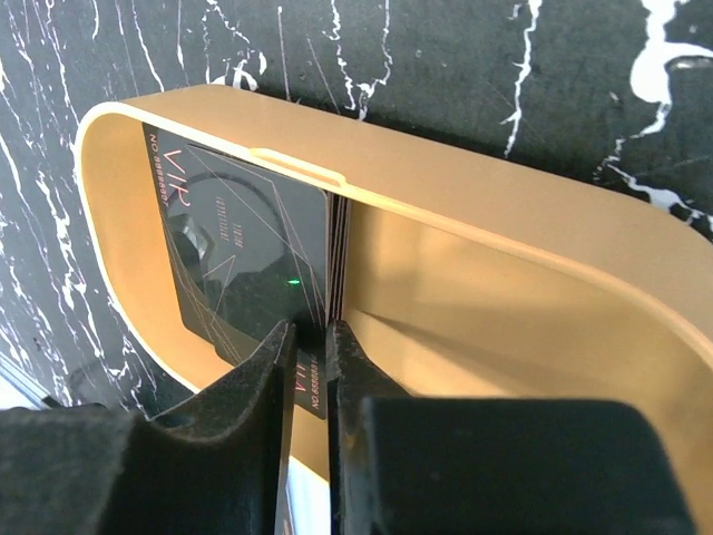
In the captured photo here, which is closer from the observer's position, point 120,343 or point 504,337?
point 504,337

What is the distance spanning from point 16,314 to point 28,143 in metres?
0.268

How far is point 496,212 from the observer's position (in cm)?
8.7

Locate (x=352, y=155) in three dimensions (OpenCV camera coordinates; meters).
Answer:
(-0.001, -0.024, 0.104)

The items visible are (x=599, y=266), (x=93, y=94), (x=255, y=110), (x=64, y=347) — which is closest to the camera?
(x=599, y=266)

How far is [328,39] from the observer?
131 millimetres

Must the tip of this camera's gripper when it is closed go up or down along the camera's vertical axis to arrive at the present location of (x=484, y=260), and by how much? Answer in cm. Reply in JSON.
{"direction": "up", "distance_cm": 2.1}

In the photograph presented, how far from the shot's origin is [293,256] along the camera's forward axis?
0.135m

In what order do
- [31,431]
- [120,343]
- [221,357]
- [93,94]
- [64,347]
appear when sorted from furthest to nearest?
1. [64,347]
2. [120,343]
3. [93,94]
4. [221,357]
5. [31,431]

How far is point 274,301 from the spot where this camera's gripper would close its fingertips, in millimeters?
14

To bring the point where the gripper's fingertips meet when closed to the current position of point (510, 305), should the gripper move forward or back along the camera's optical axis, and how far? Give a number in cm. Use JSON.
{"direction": "back", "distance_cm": 1.9}

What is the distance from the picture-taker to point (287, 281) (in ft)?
0.464

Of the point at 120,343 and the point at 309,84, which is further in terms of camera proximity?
the point at 120,343

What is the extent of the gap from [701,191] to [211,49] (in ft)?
0.465

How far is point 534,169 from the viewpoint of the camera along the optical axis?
10.6 cm

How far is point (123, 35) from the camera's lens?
0.587ft

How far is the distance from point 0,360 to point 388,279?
26.75 inches

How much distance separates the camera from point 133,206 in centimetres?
16.8

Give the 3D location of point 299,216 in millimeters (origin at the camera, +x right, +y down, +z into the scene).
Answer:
(-15, -13, 127)

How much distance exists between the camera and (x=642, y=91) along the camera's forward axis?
0.317ft

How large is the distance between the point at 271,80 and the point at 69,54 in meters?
0.119

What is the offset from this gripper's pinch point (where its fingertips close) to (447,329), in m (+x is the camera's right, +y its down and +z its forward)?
(0.041, -0.001, -0.003)

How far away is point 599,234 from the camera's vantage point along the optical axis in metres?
0.084

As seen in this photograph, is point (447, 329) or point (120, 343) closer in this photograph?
point (447, 329)

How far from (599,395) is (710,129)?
0.067 m

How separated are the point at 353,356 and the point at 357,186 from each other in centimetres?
3.9

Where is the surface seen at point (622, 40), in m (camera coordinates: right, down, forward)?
(0.051, -0.044, 0.095)
